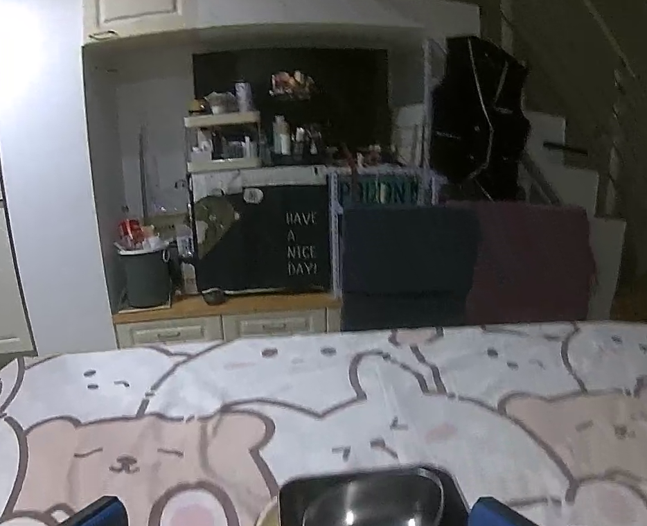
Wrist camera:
Measure pixel (638, 477) to pixel (137, 110), straight line. (Unit: feet) Return JSON.
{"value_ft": 8.3}

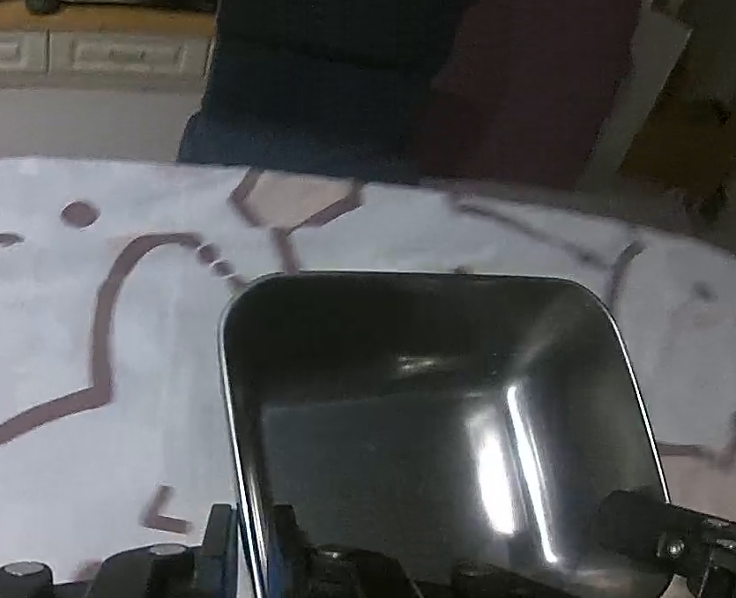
Measure pixel (57, 373) to pixel (380, 18), straight line. (Unit: feet) Return JSON.
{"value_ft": 2.8}

